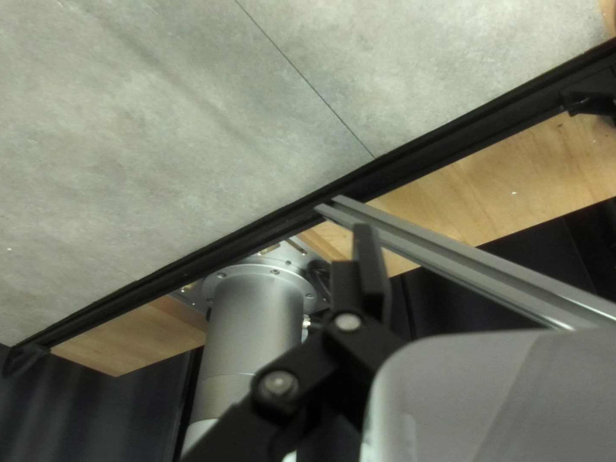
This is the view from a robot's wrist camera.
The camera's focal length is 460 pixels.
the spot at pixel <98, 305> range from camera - 20.4 inches
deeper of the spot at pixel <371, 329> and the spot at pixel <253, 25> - the spot at pixel <253, 25>
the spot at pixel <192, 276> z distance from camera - 17.4 inches
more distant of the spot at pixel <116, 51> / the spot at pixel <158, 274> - the spot at pixel <158, 274>
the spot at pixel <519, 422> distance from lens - 2.6 inches
